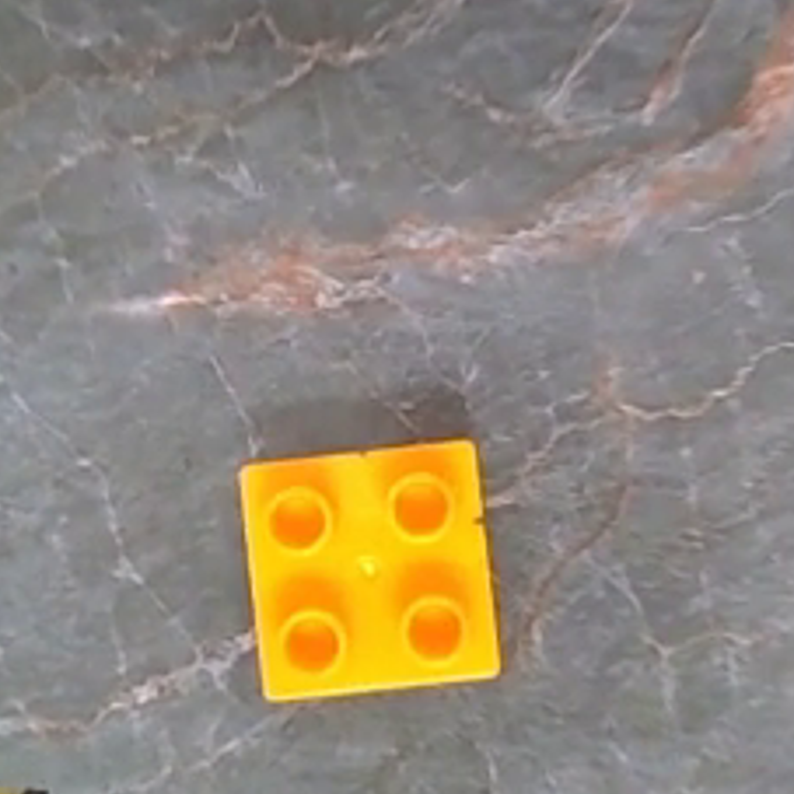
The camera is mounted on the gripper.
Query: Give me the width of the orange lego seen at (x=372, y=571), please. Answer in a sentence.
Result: For the orange lego seen at (x=372, y=571), the width is 31 mm.
